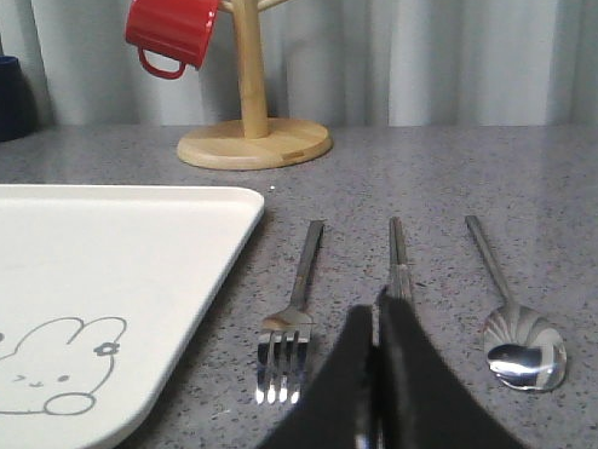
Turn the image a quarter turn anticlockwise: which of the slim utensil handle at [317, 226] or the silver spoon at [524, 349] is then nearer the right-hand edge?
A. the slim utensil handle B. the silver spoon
B
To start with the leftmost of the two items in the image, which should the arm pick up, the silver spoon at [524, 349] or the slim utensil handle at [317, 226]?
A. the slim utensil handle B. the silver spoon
A
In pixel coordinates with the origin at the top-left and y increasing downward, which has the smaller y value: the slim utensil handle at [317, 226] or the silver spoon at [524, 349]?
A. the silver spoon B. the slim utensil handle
B
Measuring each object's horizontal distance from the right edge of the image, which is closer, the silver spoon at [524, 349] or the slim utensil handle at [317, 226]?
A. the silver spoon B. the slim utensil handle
A
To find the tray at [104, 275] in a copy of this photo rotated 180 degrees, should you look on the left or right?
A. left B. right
B
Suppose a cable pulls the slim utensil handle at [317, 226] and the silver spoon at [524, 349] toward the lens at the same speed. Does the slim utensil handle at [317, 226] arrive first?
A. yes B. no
B
